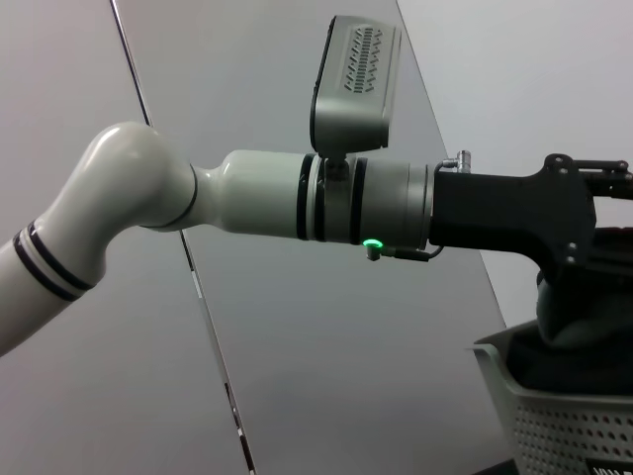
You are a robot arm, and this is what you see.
- From the viewpoint of this shot, is the towel near <579, 317> under 20 centimetres away?
[A] No
[B] Yes
- A
- Can you tell how far the point at <616, 452> is from the camera?
[A] 58.6 centimetres
[B] 38.1 centimetres
- B
- What depth would a depth sensor at the camera report for the storage box near <554, 426>?
[A] 23.2 centimetres
[B] 44.1 centimetres
- B
- Which has the larger depth value, the point at <431, 200> or the point at <428, 399>?
[A] the point at <431, 200>
[B] the point at <428, 399>
- B
- which one is more distant the point at <596, 140> or the point at <508, 129>
[A] the point at <596, 140>
[B] the point at <508, 129>
- B
- distance camera the point at <39, 159>
[A] 343.7 centimetres
[B] 33.9 centimetres
[C] 73.4 centimetres
[D] 158.8 centimetres
- C
